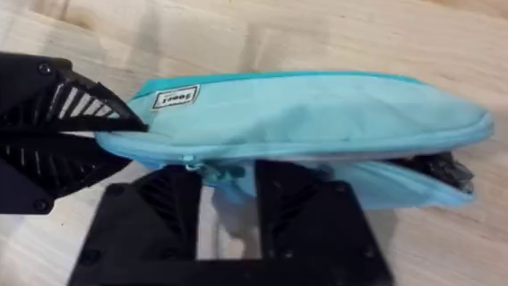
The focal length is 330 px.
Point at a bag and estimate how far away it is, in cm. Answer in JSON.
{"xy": [335, 122], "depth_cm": 19.1}
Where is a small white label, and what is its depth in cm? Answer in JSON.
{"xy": [174, 97], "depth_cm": 23.1}
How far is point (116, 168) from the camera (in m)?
0.204
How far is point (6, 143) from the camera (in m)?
0.177
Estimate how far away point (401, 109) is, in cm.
16.8
